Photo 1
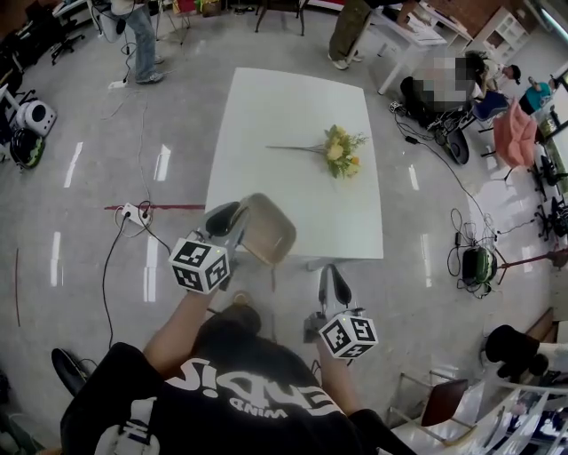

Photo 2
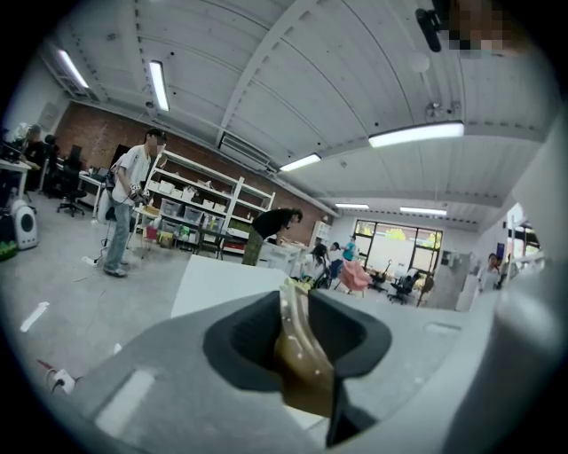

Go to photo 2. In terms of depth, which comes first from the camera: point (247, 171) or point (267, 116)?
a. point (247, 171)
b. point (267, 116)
b. point (267, 116)
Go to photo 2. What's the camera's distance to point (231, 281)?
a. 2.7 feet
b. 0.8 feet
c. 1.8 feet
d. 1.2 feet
c. 1.8 feet
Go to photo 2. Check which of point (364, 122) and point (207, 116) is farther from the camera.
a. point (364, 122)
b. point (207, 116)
b. point (207, 116)
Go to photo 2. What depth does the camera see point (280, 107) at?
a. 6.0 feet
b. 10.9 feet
a. 6.0 feet
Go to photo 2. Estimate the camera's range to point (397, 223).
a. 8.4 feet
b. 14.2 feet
b. 14.2 feet
